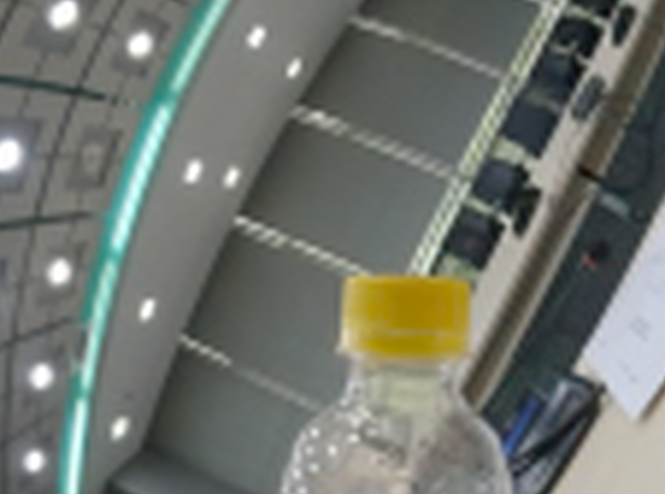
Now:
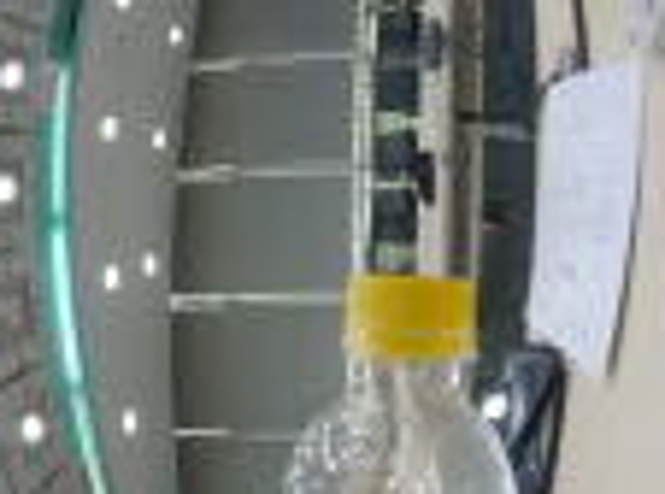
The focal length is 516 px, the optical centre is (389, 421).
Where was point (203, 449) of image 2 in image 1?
[198, 366]
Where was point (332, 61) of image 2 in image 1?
[479, 73]
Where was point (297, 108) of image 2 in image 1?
[429, 99]
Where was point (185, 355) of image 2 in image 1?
[223, 274]
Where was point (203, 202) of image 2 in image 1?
[305, 144]
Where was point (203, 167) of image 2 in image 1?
[320, 112]
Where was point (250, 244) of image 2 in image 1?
[329, 201]
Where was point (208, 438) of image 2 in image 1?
[209, 358]
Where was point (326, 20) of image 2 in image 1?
[492, 33]
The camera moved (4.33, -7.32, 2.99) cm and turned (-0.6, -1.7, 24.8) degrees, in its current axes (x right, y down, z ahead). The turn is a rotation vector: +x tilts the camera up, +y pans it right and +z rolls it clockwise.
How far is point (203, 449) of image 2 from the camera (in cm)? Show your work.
Same point in image 1: (198, 366)
Lens distortion: too large to triangulate
Depth ≈ 531.9 cm
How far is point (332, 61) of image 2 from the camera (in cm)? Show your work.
Same point in image 1: (479, 73)
Lens distortion: too large to triangulate
Depth ≈ 443.7 cm
